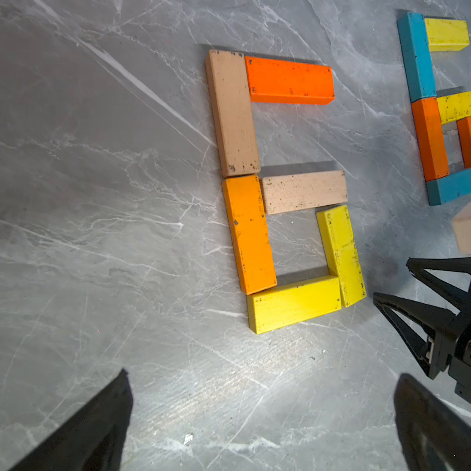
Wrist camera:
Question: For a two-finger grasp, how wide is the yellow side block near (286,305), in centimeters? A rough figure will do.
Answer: 3 centimeters.

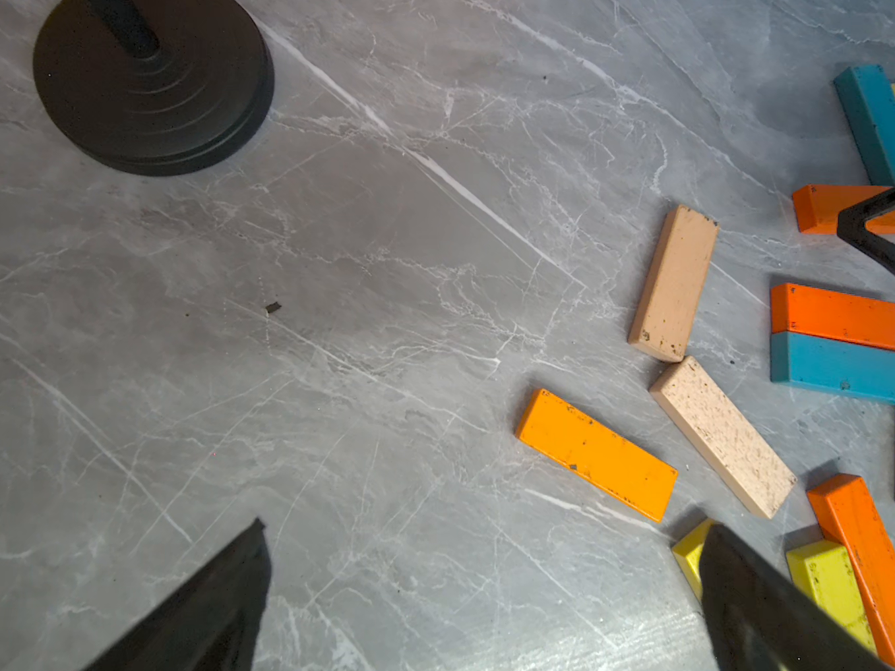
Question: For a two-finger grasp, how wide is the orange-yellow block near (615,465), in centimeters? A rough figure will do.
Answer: 3 centimeters.

